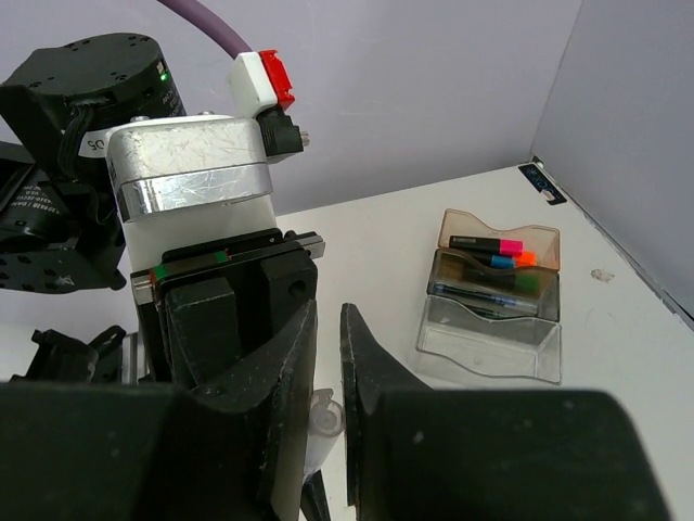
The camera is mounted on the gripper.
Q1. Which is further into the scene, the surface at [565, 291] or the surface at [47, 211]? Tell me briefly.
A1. The more distant is the surface at [565, 291].

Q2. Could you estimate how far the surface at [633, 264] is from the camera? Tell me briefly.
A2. It's about 644 mm away.

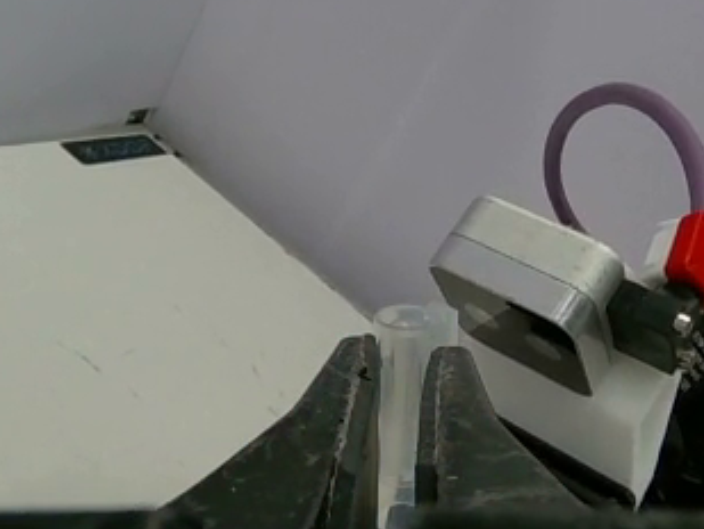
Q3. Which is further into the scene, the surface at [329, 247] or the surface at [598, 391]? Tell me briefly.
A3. The more distant is the surface at [329, 247].

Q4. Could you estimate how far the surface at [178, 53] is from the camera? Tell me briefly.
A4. It's about 936 mm away.

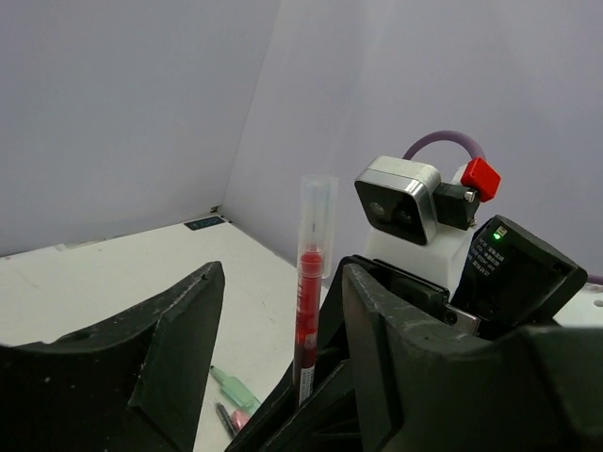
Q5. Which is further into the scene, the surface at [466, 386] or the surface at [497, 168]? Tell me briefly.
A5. The more distant is the surface at [497, 168].

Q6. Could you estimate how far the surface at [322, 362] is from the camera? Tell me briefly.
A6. It's about 183 mm away.

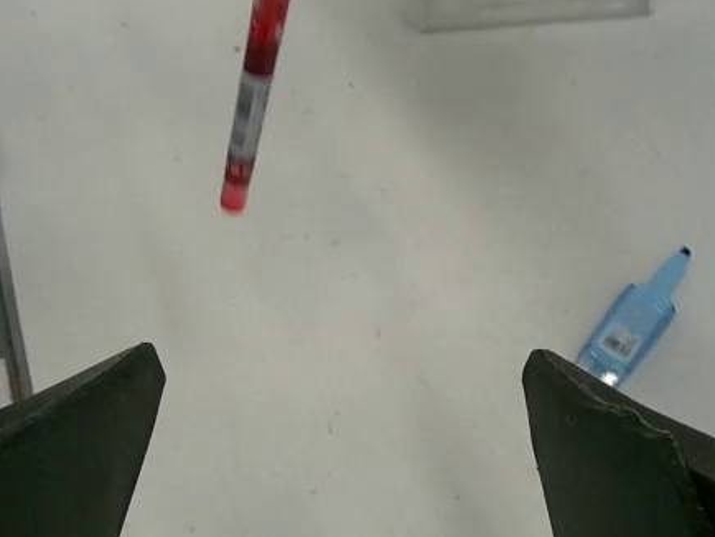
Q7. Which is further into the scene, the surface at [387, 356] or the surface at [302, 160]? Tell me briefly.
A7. The more distant is the surface at [302, 160].

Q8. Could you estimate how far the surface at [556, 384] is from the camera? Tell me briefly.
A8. It's about 127 mm away.

